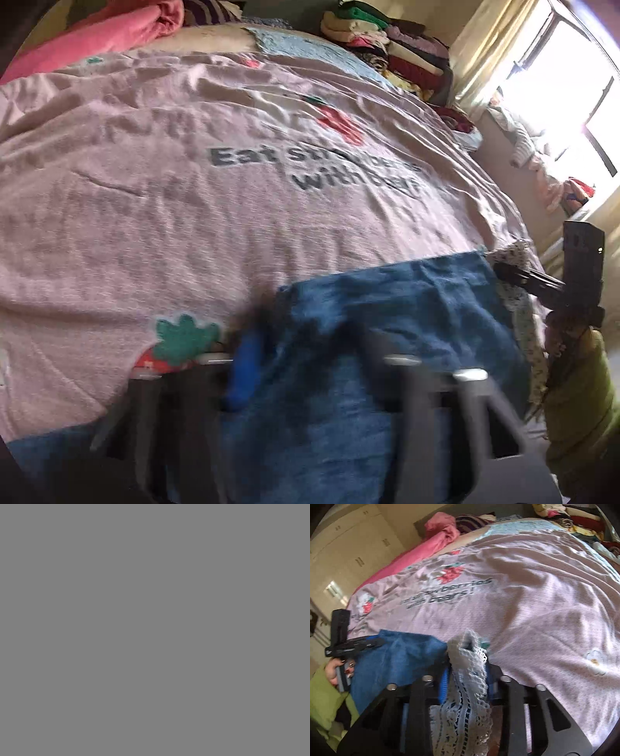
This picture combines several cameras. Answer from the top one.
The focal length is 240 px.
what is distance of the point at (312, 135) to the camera 8.3 inches
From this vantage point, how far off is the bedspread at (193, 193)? 5.3 inches
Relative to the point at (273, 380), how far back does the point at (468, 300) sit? 2.4 inches
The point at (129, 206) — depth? 4.5 inches
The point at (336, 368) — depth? 3.8 inches
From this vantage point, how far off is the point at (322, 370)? 3.8 inches
